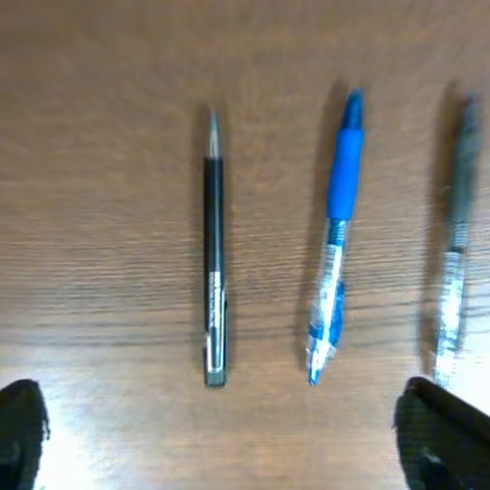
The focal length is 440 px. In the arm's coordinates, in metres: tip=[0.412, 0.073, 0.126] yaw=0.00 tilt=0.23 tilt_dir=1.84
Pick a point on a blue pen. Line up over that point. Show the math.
Blue pen: at (328, 304)
Where the gripper would land: (242, 254)
Error right in the image ≈ 0.043 m
Error up in the image ≈ -0.023 m
Image right, in the arm's axes = (cos(yaw), sin(yaw)) = (cos(0.00), sin(0.00)) = (1.000, 0.000)
Image up, in the arm's axes = (-sin(yaw), cos(yaw)) = (0.000, 1.000)
Move = error right * image right + error up * image up = 0.043 * (1.000, 0.000) + (-0.023) * (0.000, 1.000) = (0.043, -0.023) m
Goal = tip + move = (0.412, 0.073) + (0.043, -0.023) = (0.455, 0.050) m
Length of the move = sqrt(0.043^2 + (-0.023)^2) = 0.049 m
Lined up to begin with (within 0.02 m)? 0.049 >= 0.02, so no
